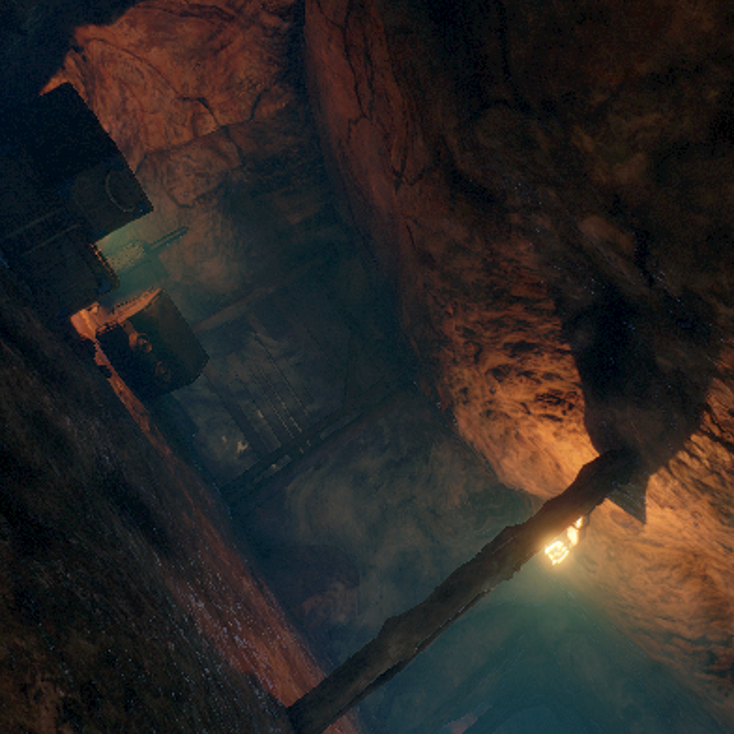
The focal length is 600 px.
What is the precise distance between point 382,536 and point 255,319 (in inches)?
228

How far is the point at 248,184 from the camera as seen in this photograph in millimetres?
12708

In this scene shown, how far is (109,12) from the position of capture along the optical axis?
29.2 ft

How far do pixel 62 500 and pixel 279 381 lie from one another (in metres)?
8.57

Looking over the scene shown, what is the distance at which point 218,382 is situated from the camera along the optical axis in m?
12.4

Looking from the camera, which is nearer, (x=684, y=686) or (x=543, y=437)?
(x=543, y=437)

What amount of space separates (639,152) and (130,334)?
7411 mm

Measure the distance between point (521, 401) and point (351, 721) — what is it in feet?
18.5

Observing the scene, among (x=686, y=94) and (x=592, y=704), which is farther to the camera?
(x=592, y=704)

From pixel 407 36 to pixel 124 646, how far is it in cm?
593

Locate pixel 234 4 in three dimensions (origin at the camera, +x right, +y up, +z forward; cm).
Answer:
(-200, 548, 860)

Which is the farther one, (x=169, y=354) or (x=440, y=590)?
(x=169, y=354)

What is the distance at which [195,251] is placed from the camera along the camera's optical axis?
41.2 feet

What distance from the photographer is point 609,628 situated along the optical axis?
37.9 ft

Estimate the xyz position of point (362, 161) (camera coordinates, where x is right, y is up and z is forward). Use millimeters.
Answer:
(-87, 3396, 9616)

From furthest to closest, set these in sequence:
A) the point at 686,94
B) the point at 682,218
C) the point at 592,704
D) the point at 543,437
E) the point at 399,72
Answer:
the point at 592,704 > the point at 543,437 > the point at 399,72 > the point at 682,218 > the point at 686,94

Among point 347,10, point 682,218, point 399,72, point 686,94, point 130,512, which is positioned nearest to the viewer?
point 686,94

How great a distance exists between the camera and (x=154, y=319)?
9322mm

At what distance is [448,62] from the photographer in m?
5.59

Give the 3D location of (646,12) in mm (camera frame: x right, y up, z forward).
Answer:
(1685, 2148, 3496)

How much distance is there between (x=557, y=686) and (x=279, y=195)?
15.8 metres

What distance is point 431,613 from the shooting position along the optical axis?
679 centimetres

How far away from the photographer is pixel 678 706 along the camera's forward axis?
42.6ft
